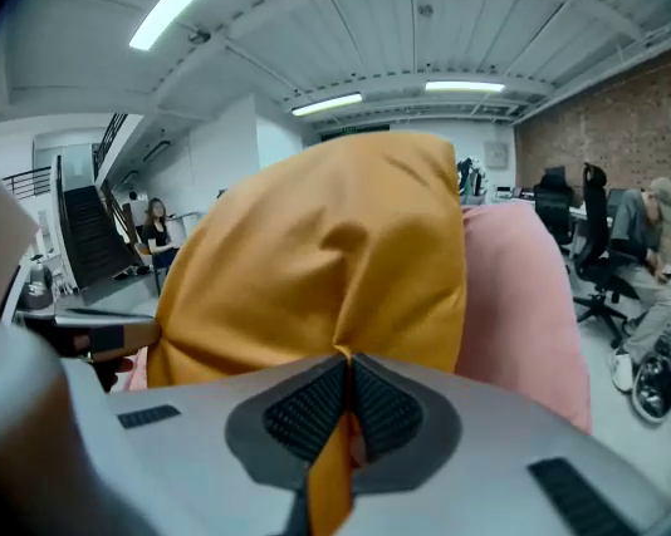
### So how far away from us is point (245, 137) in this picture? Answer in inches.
99.6

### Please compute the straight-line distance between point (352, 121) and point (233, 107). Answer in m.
2.491

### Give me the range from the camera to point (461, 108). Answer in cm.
271.6

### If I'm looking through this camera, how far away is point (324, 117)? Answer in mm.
3367

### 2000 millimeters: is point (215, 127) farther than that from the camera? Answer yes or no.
Yes

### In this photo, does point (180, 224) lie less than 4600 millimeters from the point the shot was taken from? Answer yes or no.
Yes

